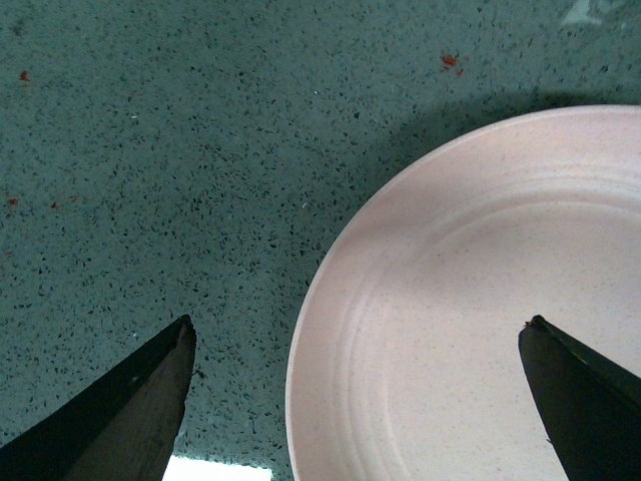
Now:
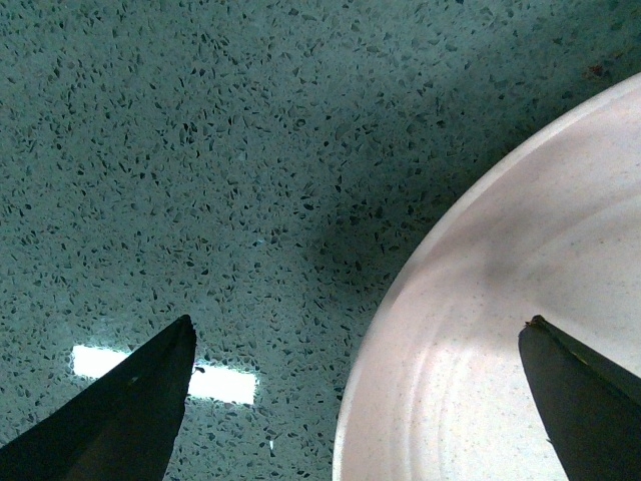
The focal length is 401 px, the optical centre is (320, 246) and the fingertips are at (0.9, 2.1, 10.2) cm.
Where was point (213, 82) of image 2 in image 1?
[212, 172]
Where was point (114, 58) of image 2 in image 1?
[151, 162]
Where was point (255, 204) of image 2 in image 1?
[239, 247]
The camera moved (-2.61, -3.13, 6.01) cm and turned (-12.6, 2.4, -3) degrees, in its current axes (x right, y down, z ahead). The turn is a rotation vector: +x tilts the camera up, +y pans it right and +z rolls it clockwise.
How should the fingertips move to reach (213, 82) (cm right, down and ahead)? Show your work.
Same point in image 1: (212, 172)
Lens distortion: small
With the camera's turn undone = (212, 172) rotated by (12.6, -2.4, 3) degrees = (192, 67)
Shift in x = 192 - 213 = -21 px
Pixels from centre = 192 - 320 = -128 px
Depth = (focal length · move right - pixels from centre · move ahead) / shift = (401 · (-2.61) - (-128) · 6.01) / (-21) = (-1046.61 - (-769.28)) / (-21) = -277.33 / (-21) = 13.2 cm
Right of the camera = (x - centre x) · depth / focal length = (213 - 320) · 13.2 / 401 = -3.5 cm
Down from the camera = (y - centre y) · depth / focal length = (82 - 246) · 13.2 / 401 = -5.4 cm
Offset = (right, down, depth) - fingertips = (-3.5, -5.4, 13.2) - (0.9, 2.1, 10.2) = (-4.4, -7.5, 3.0) cm
Would the fingertips close on that exact spot? no
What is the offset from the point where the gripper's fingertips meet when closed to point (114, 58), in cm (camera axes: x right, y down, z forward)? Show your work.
Same point in image 1: (151, 162)
Lens distortion: small
With the camera's turn undone = (151, 162) rotated by (12.6, -2.4, 3) degrees = (124, 51)
Shift in x = 124 - 114 = 10 px
Pixels from centre = 124 - 320 = -196 px
Depth = (focal length · move right - pixels from centre · move ahead) / shift = (401 · (-2.61) - (-196) · 6.01) / 10 = (-1046.61 - (-1177.96)) / 10 = 131.35 / 10 = 13.1 cm
Right of the camera ≈ -6.9 cm
Down from the camera ≈ -6.2 cm
Offset = (right, down, depth) - fingertips = (-6.9, -6.2, 13.1) - (0.9, 2.1, 10.2) = (-7.8, -8.3, 2.9) cm
Would the fingertips close on that exact spot? no
